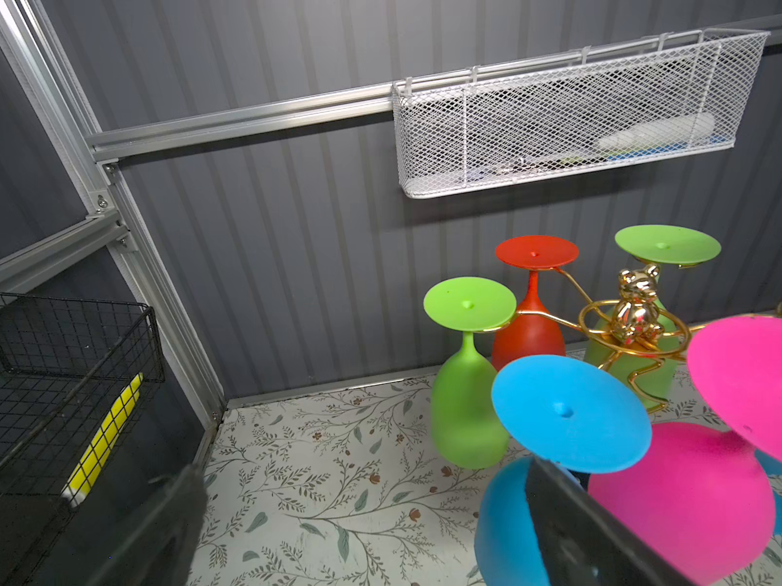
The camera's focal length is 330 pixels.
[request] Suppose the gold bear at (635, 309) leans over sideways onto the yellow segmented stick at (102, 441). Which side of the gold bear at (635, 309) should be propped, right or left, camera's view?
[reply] left
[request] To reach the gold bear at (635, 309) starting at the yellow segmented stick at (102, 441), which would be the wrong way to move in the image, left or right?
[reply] left
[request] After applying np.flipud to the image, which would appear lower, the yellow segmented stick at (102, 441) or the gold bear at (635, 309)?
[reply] the gold bear
